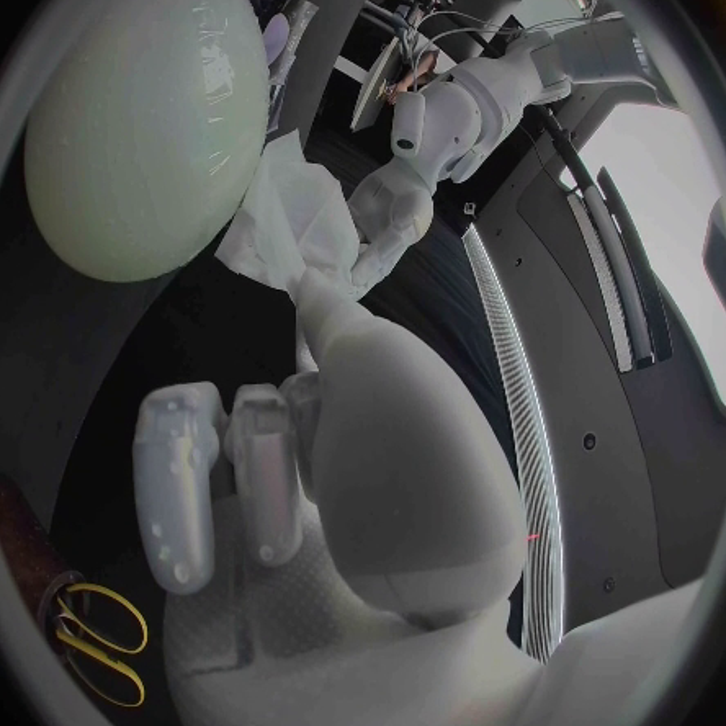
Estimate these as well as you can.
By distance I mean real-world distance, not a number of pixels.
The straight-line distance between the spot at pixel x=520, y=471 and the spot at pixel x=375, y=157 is 8.9 feet.
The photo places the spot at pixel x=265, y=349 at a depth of 2.0 feet.
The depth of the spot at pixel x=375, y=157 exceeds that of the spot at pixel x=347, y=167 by 1.7 feet.
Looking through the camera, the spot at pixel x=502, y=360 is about 5.1 feet away.
